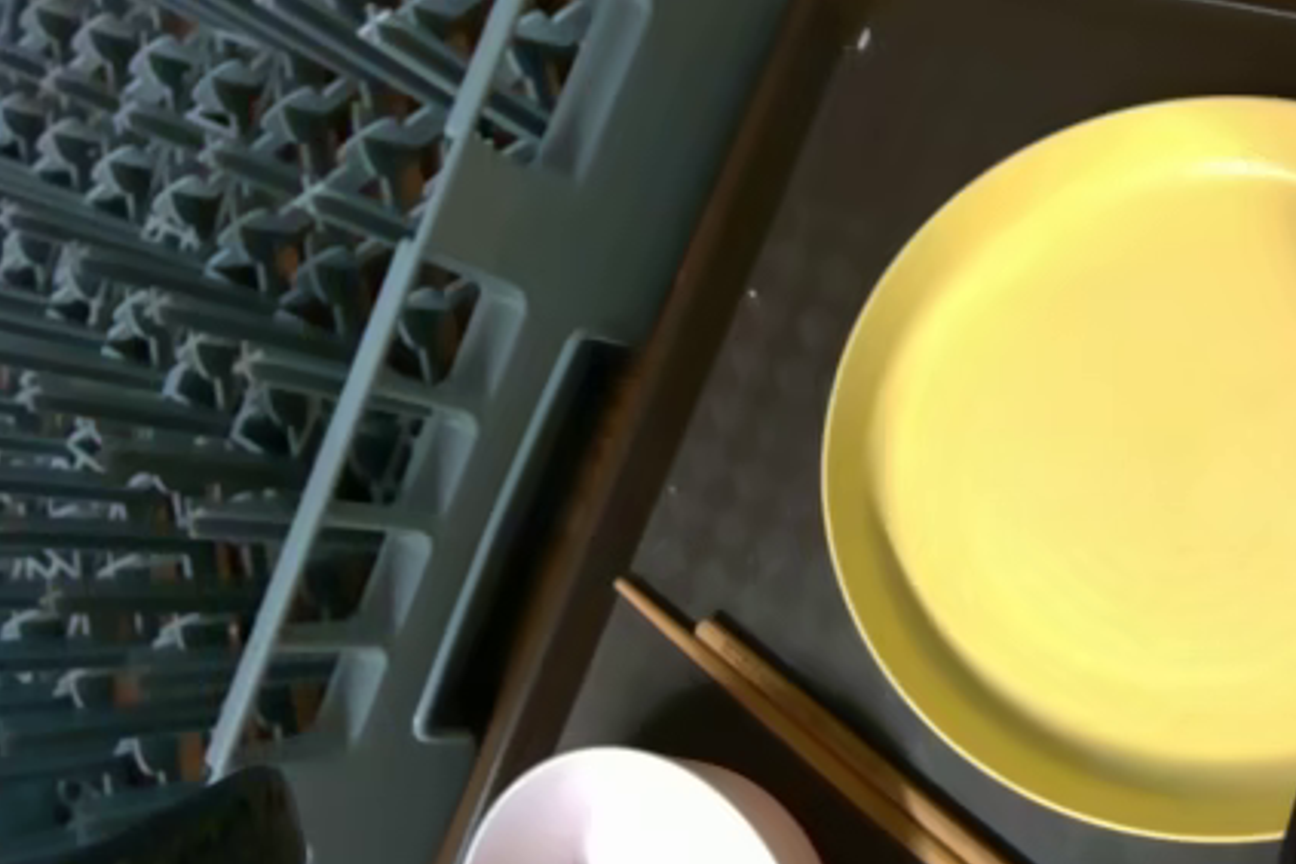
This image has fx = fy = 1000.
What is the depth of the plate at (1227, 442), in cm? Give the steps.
Actual span: about 18.6 cm
Edge pixels: (1227, 99), (1227, 837)
Span in the image = 837 - 99 = 738 px
Distance from the camera = focal length * actual span / span in the image = 1000 * 18.6 / 738 = 25.2 cm
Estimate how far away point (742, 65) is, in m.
0.330
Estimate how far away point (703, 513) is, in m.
0.328
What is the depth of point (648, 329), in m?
0.344
